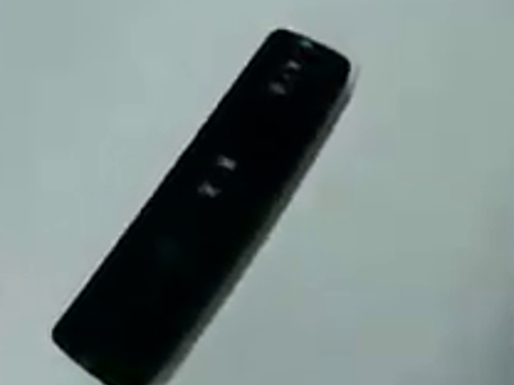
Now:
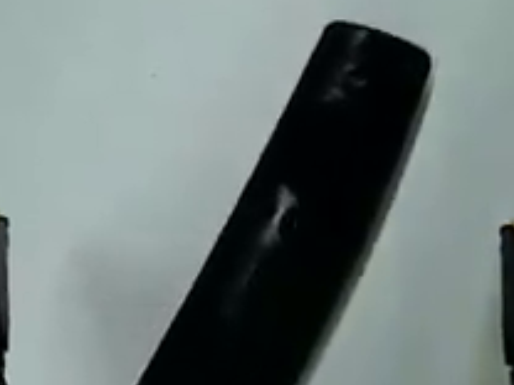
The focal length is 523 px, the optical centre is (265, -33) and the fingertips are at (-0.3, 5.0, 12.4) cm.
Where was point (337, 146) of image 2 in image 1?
[264, 128]
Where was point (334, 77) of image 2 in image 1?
[275, 74]
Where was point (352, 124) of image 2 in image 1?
[280, 112]
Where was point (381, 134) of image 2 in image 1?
[303, 122]
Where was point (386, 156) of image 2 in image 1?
[304, 140]
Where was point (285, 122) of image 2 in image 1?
[223, 105]
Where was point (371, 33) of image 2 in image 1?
[312, 43]
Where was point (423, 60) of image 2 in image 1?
[344, 65]
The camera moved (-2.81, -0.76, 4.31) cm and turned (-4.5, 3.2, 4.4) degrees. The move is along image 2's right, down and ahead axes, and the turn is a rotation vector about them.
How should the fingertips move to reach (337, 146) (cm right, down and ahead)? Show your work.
Match in image 1: (264, 128)
Lens distortion: small
Corrected for the turn = (264, 128) rotated by (4.5, -3.2, -4.4) degrees = (246, 85)
Disparity in x = 246 - 337 = -91 px
Pixels from centre = 246 - 265 = -19 px
Depth = (focal length * move right - pixels from centre * move ahead) / disparity = (523 * (-2.81) - (-19) * 4.31) / (-91) = (-1469.63 - (-81.89)) / (-91) = -1387.74 / (-91) = 15.2 cm
Right of the camera ~ 2.2 cm
Down from the camera ~ 5.5 cm
Offset = (right, down, depth) - fingertips = (2.2, 5.5, 15.2) - (-0.3, 5.0, 12.4) = (2.5, 0.5, 2.8) cm
If I closed now, would that point be between the fingertips? no
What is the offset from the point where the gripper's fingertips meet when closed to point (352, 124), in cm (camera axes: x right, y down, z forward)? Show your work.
Match in image 1: (280, 112)
Lens distortion: small
Corrected for the turn = (280, 112) rotated by (4.5, -3.2, -4.4) degrees = (260, 68)
Disparity in x = 260 - 352 = -92 px
Pixels from centre = 260 - 265 = -5 px
Depth = (focal length * move right - pixels from centre * move ahead) / disparity = (523 * (-2.81) - (-5) * 4.31) / (-92) = (-1469.63 - (-21.55)) / (-92) = -1448.08 / (-92) = 15.7 cm
Right of the camera ~ 2.7 cm
Down from the camera ~ 5.0 cm
Offset = (right, down, depth) - fingertips = (2.7, 5.0, 15.7) - (-0.3, 5.0, 12.4) = (3.0, 0.0, 3.3) cm
If I closed now, would that point be between the fingertips? no
